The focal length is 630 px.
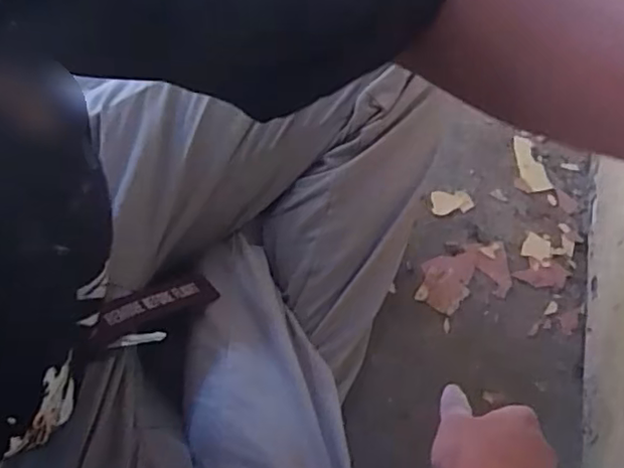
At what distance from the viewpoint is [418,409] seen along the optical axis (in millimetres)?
682

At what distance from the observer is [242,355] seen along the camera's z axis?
0.530 meters

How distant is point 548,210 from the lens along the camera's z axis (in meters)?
0.778

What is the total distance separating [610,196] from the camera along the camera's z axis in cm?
72.0

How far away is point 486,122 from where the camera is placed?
84.1cm

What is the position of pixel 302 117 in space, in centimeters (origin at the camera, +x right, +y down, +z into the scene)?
(-0.9, -10.6, 57.5)

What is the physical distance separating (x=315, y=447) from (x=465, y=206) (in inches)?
15.89

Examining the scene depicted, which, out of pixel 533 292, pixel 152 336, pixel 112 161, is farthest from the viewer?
pixel 533 292

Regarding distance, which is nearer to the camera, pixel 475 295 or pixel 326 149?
pixel 326 149

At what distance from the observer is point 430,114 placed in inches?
23.99

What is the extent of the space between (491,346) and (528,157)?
264mm

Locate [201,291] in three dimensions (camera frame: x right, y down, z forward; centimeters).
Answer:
(-10.1, 5.3, 58.6)

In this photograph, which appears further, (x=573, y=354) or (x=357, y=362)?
(x=573, y=354)

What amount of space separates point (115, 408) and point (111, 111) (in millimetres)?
268

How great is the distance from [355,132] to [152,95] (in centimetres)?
19.4

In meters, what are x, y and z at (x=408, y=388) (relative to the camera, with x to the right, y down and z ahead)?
(0.107, 0.172, 0.695)

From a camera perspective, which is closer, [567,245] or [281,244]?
[281,244]

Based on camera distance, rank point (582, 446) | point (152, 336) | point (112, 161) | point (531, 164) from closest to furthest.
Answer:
1. point (152, 336)
2. point (112, 161)
3. point (582, 446)
4. point (531, 164)

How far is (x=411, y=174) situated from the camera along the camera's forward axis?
61.0cm

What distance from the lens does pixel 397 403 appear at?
68.9 centimetres

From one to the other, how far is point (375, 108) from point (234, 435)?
1.015ft

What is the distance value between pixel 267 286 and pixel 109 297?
0.443 feet

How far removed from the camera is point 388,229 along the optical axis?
0.604 metres
